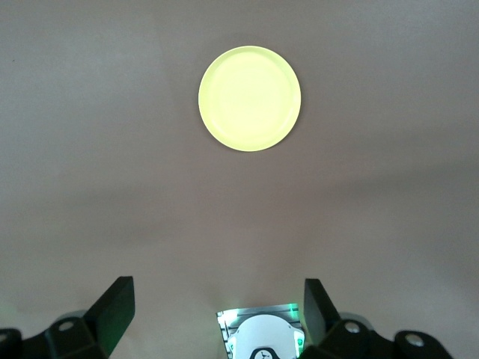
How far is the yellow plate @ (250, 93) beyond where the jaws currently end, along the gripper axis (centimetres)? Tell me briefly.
Roughly 39.0 centimeters.
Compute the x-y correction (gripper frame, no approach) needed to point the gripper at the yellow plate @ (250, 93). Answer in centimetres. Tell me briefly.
Move 3.1 centimeters to the right and 17.7 centimeters up.
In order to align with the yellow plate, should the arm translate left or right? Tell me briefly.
It's right for the yellow plate.
